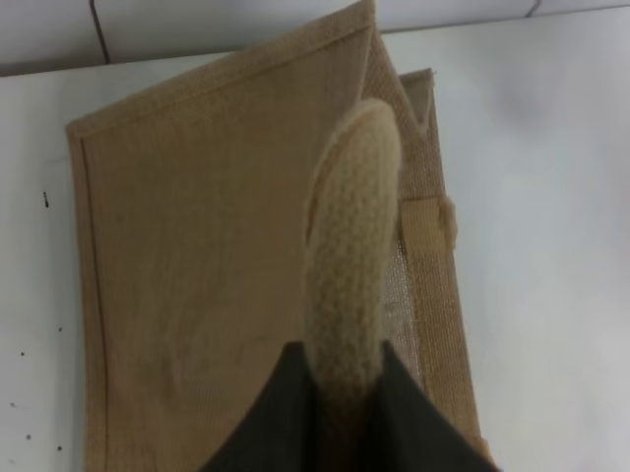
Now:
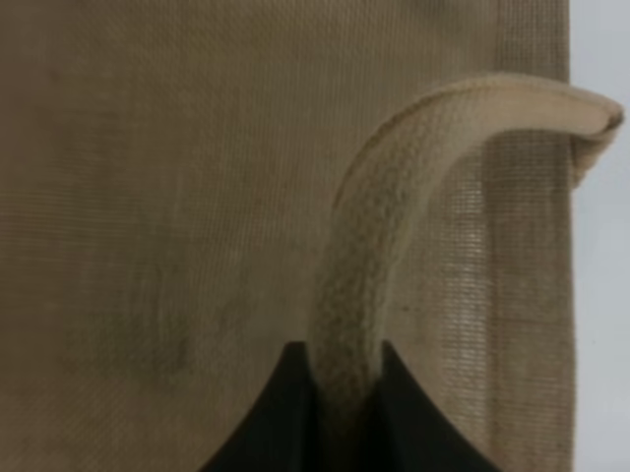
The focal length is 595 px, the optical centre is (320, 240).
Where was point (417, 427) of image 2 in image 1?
on the gripper
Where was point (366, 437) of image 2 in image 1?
on the gripper
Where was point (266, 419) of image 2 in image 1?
on the gripper
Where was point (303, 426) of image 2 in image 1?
on the gripper
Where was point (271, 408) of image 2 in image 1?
on the gripper
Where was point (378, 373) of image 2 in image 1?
on the gripper
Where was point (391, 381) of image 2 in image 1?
on the gripper
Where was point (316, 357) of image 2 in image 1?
on the gripper
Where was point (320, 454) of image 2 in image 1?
on the gripper
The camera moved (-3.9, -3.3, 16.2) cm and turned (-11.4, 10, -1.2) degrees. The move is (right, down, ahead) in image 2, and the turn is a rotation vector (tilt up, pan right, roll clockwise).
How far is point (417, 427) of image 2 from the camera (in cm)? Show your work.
Match in image 1: it moves with the camera, so can't triangulate
Depth ≈ 8.8 cm
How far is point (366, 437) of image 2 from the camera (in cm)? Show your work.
Match in image 1: it moves with the camera, so can't triangulate
Depth ≈ 10.2 cm
